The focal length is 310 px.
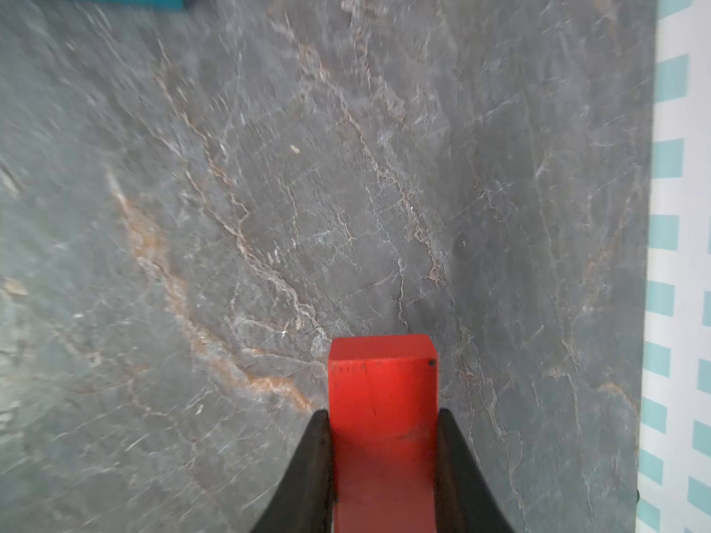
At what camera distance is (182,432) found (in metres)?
0.144

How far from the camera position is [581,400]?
24.7 centimetres

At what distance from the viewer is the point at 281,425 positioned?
15.8 centimetres

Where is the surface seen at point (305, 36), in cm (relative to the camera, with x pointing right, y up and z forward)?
(-2.1, 9.2, 13.4)

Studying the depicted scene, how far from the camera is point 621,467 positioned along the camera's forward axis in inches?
11.35

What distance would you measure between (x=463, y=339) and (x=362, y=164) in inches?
4.58

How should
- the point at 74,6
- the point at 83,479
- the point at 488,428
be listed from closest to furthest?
1. the point at 74,6
2. the point at 83,479
3. the point at 488,428

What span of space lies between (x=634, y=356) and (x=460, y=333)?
0.211 m

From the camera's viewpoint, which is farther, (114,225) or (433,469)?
(114,225)

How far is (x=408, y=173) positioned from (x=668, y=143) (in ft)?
0.908

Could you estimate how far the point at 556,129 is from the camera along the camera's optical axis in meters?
0.194

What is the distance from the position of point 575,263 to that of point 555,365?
74mm

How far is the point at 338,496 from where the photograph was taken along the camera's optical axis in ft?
0.272

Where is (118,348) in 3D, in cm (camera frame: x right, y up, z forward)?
(-9.0, -2.9, 13.1)

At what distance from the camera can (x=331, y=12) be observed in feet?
0.447

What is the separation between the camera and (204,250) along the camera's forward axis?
0.135m

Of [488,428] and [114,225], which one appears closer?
[114,225]

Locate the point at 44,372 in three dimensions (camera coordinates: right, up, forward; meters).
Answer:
(-0.111, -0.035, 0.125)

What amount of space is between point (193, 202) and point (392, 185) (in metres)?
0.089

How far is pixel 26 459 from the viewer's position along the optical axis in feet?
0.419

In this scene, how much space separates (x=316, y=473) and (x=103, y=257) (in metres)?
0.108

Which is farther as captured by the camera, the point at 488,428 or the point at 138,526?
the point at 488,428

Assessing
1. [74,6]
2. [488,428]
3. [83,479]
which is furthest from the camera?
[488,428]
